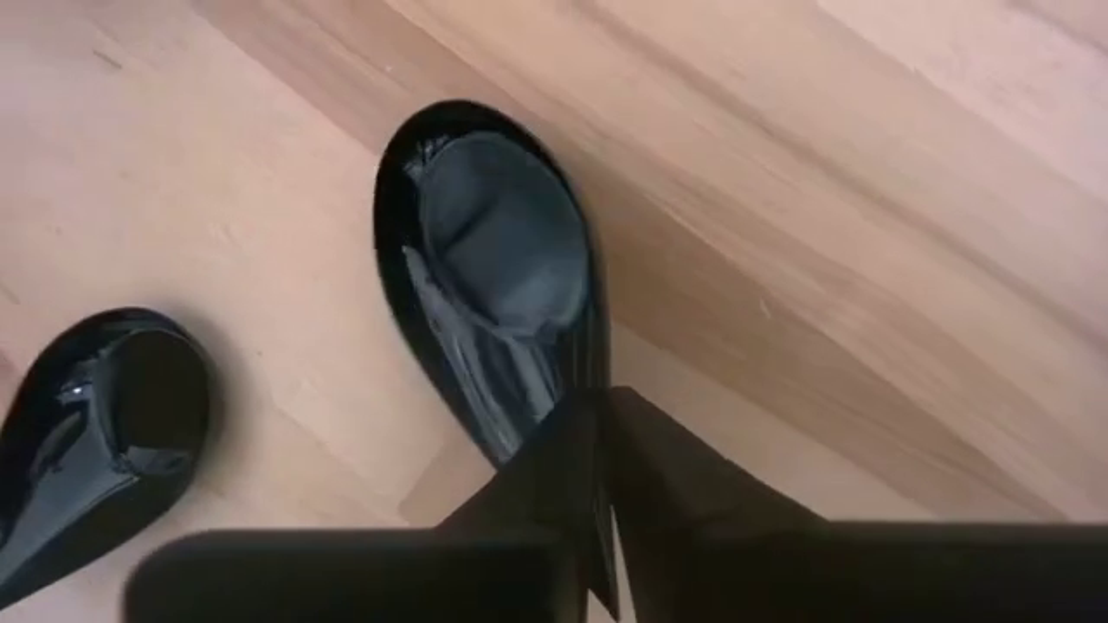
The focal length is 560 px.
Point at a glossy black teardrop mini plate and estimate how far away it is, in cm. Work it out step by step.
Pixel: (109, 414)
Endpoints: (106, 312), (106, 552)
Size in the image = 552 − 312 = 240 px
Physical size ≈ 5.9 cm
Depth = focal length × physical size / size in the image = 560 × 5.9 / 240 = 13.8 cm
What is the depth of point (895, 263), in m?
0.108
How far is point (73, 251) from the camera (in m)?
0.149
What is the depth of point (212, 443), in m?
0.145
